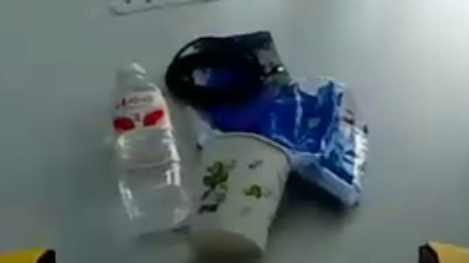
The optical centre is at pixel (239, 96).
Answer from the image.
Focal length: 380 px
<question>Output the position of the plastic bottle relative to the camera: x, y, z in m, axes x right, y down, z forward.</question>
<answer>(-0.062, 0.080, 0.265)</answer>
<question>Measured from the camera, what are the coordinates of the paper cup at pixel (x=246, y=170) along x right, y down, z forward? Please use m.</question>
<answer>(0.006, 0.060, 0.267)</answer>
